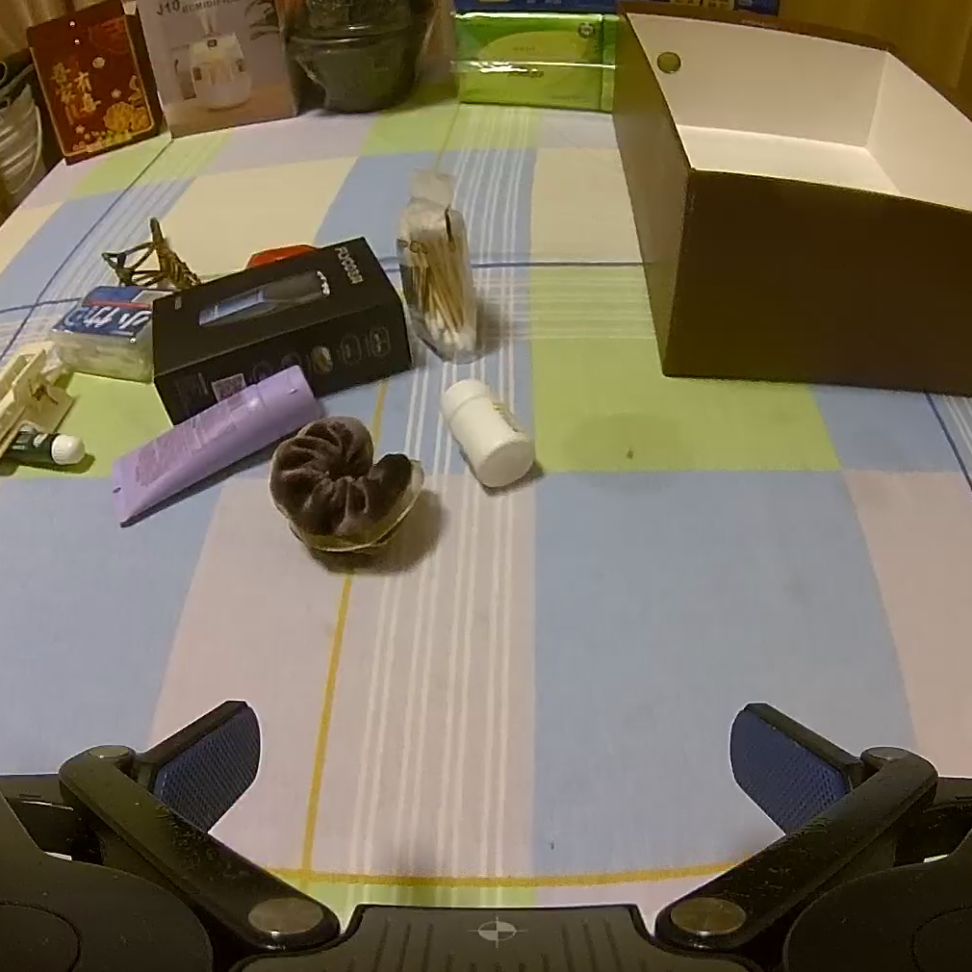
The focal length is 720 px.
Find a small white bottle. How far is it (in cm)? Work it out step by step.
Pixel: (499, 454)
Edge pixels: (460, 446), (512, 417)
Size in the image = sqrt((512 - 460)^2 + (446 - 417)^2) = 60 px
Actual size ≈ 2.6 cm
Depth = focal length * actual size / size in the image = 720 * 2.6 / 60 = 31.2 cm
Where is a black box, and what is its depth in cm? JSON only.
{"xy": [323, 311], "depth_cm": 33.4}
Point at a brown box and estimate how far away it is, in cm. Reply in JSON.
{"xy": [831, 223], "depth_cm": 27.3}
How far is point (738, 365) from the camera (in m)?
0.349
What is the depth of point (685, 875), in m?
0.216
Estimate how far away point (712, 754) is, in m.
0.241
